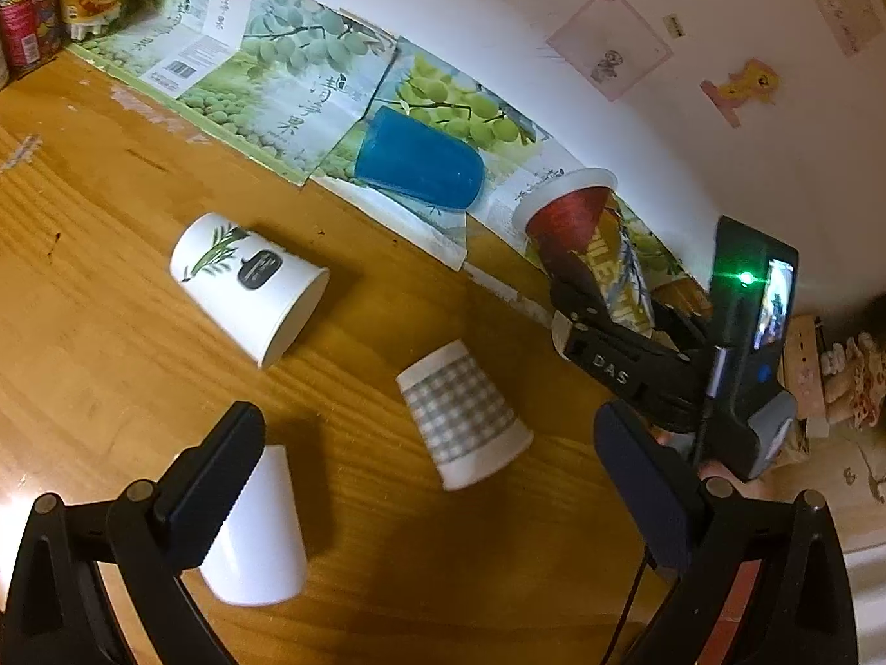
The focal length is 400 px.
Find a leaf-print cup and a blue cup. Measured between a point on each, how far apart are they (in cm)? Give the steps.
Leaf-print cup: at (248, 287), depth: about 19.6 cm
Blue cup: at (418, 168), depth: about 31.1 cm
Gap across the image: about 13.2 cm
Depth gap = 31.1 - 19.6 = 11.5 cm
Straight-line distance = sqrt(gap across the image^2 + depth gap^2) = sqrt(13.2^2 + 11.5^2) = 17.5 cm
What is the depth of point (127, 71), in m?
0.25
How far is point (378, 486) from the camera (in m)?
0.25
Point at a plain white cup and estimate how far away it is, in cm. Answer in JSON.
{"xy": [257, 532], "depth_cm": 16.1}
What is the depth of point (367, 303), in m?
0.29
